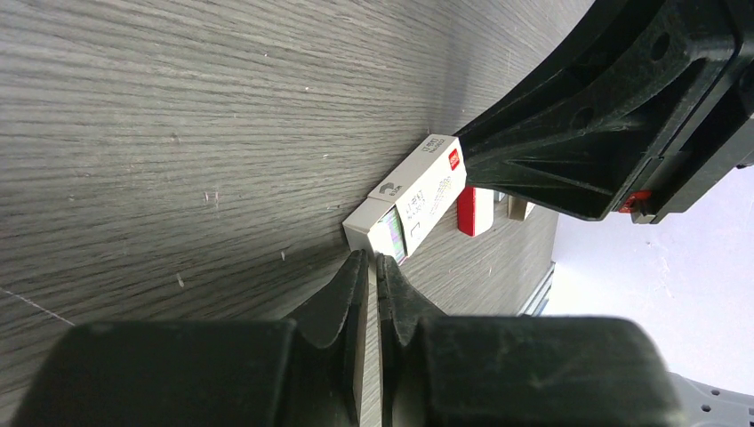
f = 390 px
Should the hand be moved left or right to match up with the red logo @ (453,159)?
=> right
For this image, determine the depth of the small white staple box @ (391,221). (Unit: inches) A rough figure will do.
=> 6
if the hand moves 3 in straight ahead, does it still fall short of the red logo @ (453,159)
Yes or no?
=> No.
